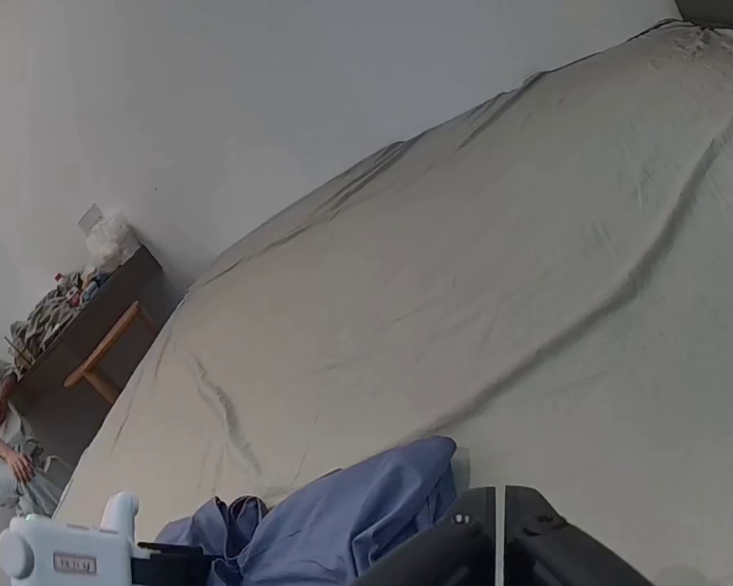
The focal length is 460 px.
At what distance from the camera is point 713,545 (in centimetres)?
19.2

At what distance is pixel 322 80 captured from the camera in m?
1.47

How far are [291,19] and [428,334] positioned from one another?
129.5 cm

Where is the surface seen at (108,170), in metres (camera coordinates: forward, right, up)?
(1.816, -1.143, 0.507)

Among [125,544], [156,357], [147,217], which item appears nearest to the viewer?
[125,544]

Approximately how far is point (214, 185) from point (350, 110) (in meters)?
0.63

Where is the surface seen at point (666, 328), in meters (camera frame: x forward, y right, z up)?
(0.335, 0.253, -0.031)

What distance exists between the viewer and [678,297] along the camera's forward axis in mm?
349

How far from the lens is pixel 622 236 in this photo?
46.4cm

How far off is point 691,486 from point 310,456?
1.294 feet

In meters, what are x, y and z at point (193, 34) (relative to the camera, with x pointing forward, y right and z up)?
(1.448, -0.667, 0.889)

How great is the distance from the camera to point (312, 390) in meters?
0.62

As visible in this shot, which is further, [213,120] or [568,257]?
[213,120]

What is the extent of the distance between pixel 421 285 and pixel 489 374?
0.807 ft

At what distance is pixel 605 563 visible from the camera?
0.06 meters

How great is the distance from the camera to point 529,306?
0.47m

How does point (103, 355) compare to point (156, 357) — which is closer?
point (156, 357)

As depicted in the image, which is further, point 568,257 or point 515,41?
point 515,41

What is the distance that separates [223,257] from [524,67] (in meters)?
1.31

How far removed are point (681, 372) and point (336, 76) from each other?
1441mm

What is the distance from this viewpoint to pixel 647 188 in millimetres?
502

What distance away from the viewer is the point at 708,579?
0.18 meters

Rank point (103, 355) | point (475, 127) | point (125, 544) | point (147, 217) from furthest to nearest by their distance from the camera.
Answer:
point (147, 217) > point (103, 355) > point (475, 127) > point (125, 544)
